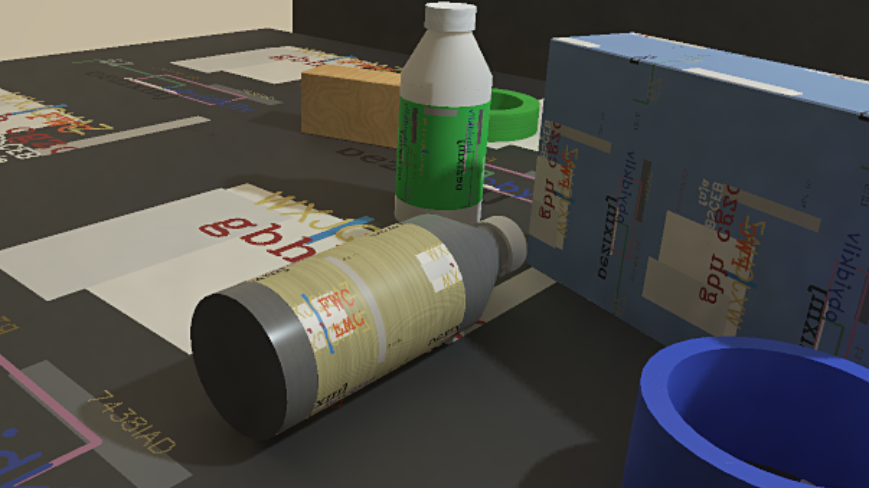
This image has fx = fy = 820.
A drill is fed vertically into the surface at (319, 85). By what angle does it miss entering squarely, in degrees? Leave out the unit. 90
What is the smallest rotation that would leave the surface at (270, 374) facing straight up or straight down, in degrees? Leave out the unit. 90
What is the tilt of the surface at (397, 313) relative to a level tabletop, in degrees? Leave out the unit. 67
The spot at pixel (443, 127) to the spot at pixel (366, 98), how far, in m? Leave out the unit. 0.196
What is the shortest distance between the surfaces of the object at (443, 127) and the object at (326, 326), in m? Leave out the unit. 0.073
